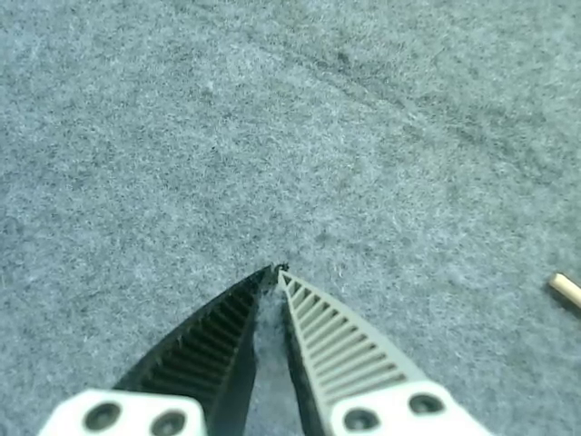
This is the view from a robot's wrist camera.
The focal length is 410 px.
Question: What depth does the camera see the point at <170, 419> at, in inches? Answer in a sentence.
Answer: As far as I can tell, the point at <170, 419> is 2.8 in from the camera.

Question: What depth does the camera see the point at <293, 233> at, in inches? Answer in a sentence.
Answer: As far as I can tell, the point at <293, 233> is 6.6 in from the camera.

Question: What depth does the camera see the point at <390, 298> at, in inches? Answer in a sentence.
Answer: As far as I can tell, the point at <390, 298> is 6.2 in from the camera.

Question: What depth does the camera see the point at <428, 156> at, in inches? Answer in a sentence.
Answer: As far as I can tell, the point at <428, 156> is 6.6 in from the camera.

Question: What depth does the camera see the point at <302, 74> at, in inches? Answer in a sentence.
Answer: As far as I can tell, the point at <302, 74> is 7.1 in from the camera.

Question: What depth does the camera see the point at <167, 64> at, in inches? Answer in a sentence.
Answer: As far as I can tell, the point at <167, 64> is 7.4 in from the camera.

Question: Could you work out the distance between the point at <84, 106> and the point at <428, 156>, in inches? Answer in a sentence.
Answer: The direct distance between the point at <84, 106> and the point at <428, 156> works out to 6.0 in.

Question: Along the viewing direction, how far away is the point at <84, 106>, in inches? Answer in a sentence.
Answer: The point at <84, 106> has a depth from the camera of 7.3 in.

